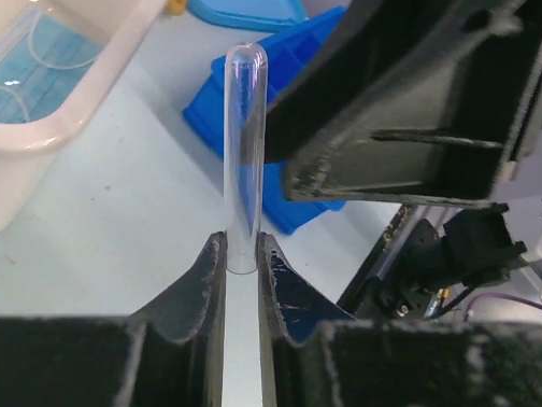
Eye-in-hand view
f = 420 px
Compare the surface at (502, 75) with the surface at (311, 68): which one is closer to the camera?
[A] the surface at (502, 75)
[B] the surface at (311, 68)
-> A
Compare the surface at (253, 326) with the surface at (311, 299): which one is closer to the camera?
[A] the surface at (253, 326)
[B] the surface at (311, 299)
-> B
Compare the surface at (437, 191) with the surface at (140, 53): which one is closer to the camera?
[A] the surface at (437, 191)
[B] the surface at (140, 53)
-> A
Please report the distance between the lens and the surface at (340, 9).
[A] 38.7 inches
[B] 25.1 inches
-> B
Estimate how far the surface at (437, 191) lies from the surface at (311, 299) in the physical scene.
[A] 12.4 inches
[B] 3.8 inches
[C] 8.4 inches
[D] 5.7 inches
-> B
